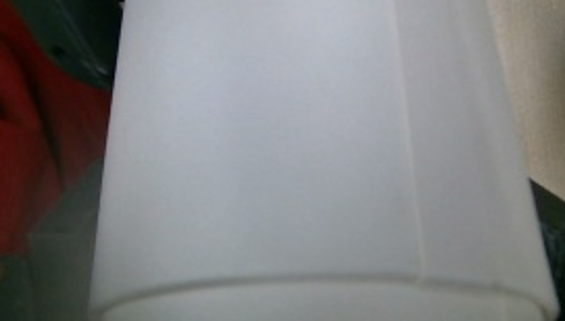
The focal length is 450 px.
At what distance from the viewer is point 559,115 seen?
0.17m

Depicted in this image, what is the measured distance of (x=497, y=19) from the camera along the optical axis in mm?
177

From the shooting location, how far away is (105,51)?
0.316ft

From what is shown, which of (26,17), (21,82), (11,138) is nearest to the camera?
(26,17)

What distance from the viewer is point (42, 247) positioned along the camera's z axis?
0.07m

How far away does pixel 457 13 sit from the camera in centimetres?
6.6

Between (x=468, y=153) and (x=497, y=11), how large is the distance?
143 millimetres

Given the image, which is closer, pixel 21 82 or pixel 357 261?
pixel 357 261

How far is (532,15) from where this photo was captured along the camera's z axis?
0.17 m

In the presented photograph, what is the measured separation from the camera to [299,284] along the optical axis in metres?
0.05

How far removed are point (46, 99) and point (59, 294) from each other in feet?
0.83

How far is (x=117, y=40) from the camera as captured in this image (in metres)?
0.10

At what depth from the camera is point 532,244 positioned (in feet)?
0.21

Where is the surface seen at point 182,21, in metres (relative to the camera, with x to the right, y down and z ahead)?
(-0.014, -0.019, 0.061)

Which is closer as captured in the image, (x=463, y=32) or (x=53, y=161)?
(x=463, y=32)

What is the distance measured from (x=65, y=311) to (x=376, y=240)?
0.154 ft

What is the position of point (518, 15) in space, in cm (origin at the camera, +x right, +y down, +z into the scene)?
(8.9, -5.5, 17.6)

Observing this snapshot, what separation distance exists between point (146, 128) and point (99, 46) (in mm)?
44

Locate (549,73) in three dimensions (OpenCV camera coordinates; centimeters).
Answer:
(9.8, -3.2, 17.2)

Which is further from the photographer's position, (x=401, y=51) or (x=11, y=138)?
(x=11, y=138)

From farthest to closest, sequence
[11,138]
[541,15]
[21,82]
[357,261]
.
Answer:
[21,82]
[11,138]
[541,15]
[357,261]

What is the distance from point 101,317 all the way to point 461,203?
0.05 meters
